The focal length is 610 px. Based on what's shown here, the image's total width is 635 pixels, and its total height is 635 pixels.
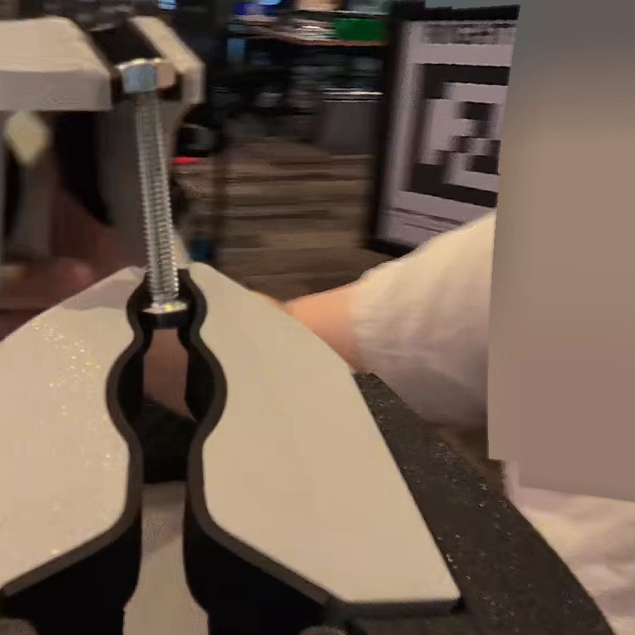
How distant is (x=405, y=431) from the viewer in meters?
0.091

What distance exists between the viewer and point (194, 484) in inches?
2.95

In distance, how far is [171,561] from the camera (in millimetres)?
369

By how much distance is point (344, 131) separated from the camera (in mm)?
4492

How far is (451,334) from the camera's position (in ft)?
1.228

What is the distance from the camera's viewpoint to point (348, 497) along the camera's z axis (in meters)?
0.079

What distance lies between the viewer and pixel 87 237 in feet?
0.654

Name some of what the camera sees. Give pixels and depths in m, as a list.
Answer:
- bolt (154, 189): 0.100 m
- small nut (165, 308): 0.112 m
